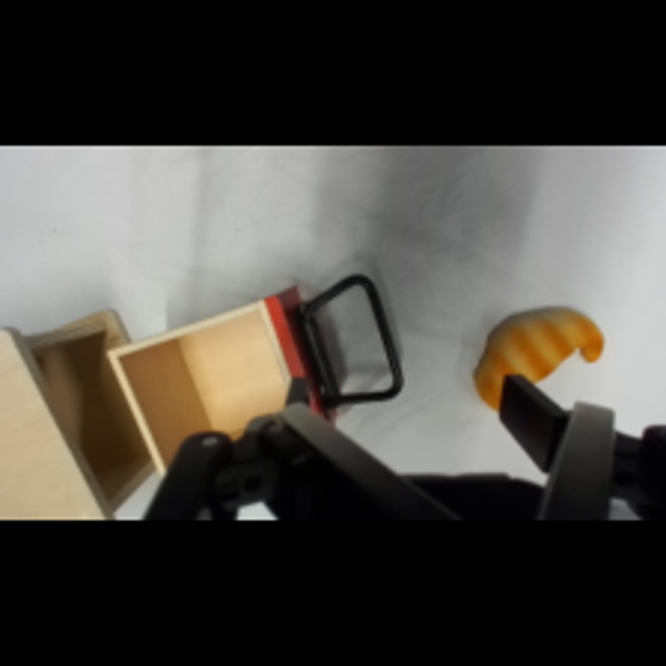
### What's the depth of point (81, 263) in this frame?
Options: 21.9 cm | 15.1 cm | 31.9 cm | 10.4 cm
31.9 cm

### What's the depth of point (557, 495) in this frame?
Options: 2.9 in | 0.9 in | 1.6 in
2.9 in

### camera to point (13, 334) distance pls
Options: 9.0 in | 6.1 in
9.0 in

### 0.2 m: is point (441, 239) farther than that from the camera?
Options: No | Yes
Yes

